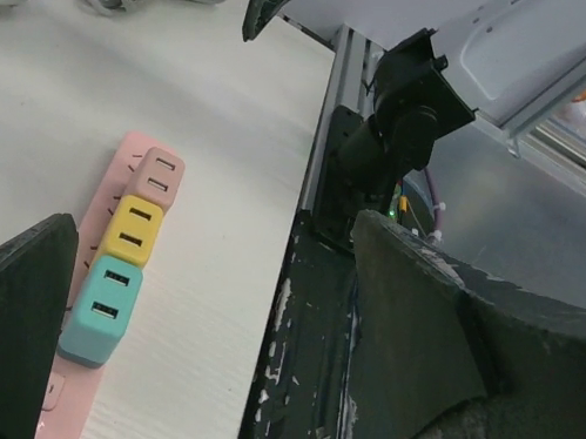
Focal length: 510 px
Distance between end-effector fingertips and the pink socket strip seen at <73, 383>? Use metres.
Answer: Around 0.159 metres to the pink socket strip seen at <73, 383>.
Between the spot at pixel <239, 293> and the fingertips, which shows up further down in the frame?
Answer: The spot at pixel <239, 293> is further down in the frame.
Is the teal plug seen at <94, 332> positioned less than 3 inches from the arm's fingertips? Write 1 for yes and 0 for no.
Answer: 0
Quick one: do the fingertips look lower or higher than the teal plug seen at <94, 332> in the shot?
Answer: The fingertips are higher in the shot.
